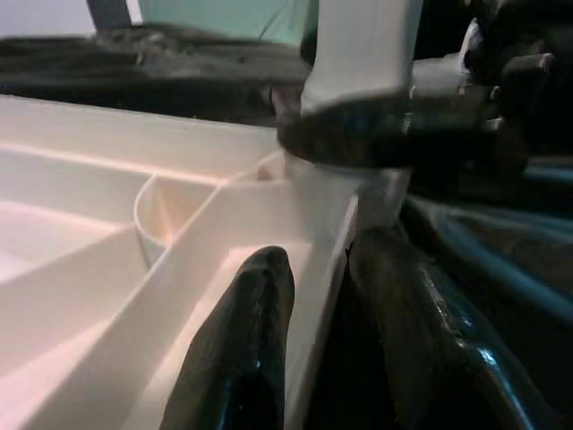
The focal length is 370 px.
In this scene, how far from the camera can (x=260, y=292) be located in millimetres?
74

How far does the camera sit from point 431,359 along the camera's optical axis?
6.1 cm

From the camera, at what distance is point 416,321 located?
6.5cm

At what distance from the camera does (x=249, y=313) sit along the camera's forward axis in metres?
0.068

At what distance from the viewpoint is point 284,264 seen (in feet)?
0.300

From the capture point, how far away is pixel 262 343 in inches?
2.50

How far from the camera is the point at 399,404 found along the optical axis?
7.1cm

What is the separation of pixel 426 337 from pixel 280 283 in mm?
32

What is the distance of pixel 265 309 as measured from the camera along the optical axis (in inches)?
2.76

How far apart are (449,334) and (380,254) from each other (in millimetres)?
26

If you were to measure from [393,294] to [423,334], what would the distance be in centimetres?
1.1

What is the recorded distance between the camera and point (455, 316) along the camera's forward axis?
62mm

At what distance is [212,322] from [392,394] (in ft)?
0.126

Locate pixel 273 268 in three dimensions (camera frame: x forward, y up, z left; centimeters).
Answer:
(8.3, -1.2, 0.4)

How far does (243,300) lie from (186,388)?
18 millimetres

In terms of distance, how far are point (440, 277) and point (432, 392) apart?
0.021 meters

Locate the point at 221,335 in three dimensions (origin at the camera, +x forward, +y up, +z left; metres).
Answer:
(0.064, -0.021, 0.012)

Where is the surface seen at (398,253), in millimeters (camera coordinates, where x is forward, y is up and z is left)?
(80, -9, -24)
